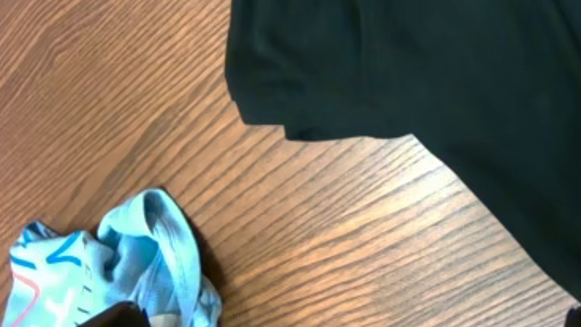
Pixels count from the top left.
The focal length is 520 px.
Query: Now find how far the surface at (x=456, y=169) is from the surface at (x=201, y=18). No need to be exact. Use a full sentence.
Result: The Euclidean distance from the surface at (x=201, y=18) to the surface at (x=456, y=169) measures 0.18 m.
Query: the depth at the surface at (x=413, y=7)? No need to be exact. Use a full sentence.
Result: Looking through the camera, the surface at (x=413, y=7) is about 0.25 m away.
Query: What's the distance to the surface at (x=146, y=191) from the camera position? No need to be exact. Use a full sentence.
Result: Measured from the camera, the surface at (x=146, y=191) is 0.36 m away.
Query: How much distance separates the camera from the surface at (x=456, y=169)? No need to be exact. Use a full sentence.
Result: The estimated depth of the surface at (x=456, y=169) from the camera is 0.26 m.
Query: Is the surface at (x=521, y=283) nearer to the camera than the surface at (x=201, y=18), or the other way round? Use a full sentence.
Result: Of the surface at (x=521, y=283) and the surface at (x=201, y=18), the one nearer the lens is the surface at (x=521, y=283).
Query: Say whether the surface at (x=564, y=141) is located less than 0.1 m from the camera that shot this. Yes or no?
Result: no
